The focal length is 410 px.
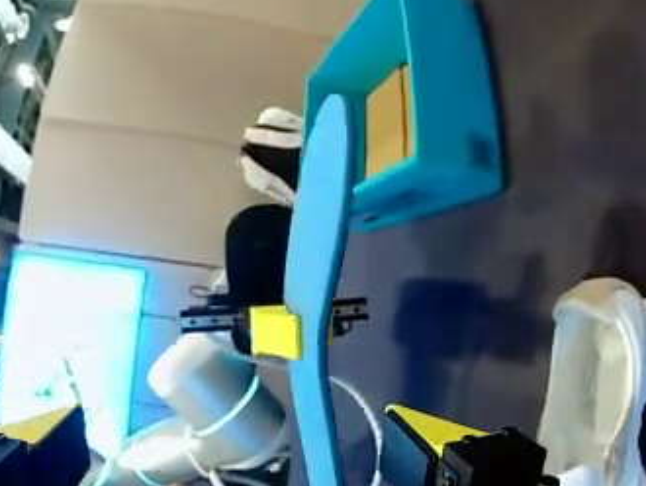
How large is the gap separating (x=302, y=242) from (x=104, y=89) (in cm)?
209.2

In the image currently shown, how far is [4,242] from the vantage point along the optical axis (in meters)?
5.177

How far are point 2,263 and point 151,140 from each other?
17.650ft

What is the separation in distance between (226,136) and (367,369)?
166.7 cm

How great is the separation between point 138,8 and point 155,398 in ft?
6.877

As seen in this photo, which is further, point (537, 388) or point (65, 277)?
point (65, 277)

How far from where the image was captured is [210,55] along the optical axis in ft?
6.731

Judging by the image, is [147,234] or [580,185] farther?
[147,234]

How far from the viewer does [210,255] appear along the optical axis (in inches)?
79.60

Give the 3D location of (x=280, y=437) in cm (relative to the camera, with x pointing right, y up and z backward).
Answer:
(-4.2, -22.9, -44.8)

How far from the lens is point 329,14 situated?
88.30 inches

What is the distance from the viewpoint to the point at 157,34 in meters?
1.933

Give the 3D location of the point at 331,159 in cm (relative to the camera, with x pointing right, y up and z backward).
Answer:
(0.5, 4.0, -19.9)

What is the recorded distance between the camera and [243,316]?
0.280 meters

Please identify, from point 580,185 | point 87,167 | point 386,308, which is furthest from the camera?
point 87,167

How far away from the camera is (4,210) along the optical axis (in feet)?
17.074

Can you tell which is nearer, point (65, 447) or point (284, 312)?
point (65, 447)

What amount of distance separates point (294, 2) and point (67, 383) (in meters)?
2.343

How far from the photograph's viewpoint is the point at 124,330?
163.8 centimetres

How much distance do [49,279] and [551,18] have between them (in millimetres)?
1904

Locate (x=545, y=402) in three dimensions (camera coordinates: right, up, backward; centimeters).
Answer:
(24.2, -15.9, -36.7)

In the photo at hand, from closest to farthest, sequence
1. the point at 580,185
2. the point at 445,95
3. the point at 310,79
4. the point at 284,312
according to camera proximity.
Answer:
the point at 284,312 < the point at 580,185 < the point at 445,95 < the point at 310,79

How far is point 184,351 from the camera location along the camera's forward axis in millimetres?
433
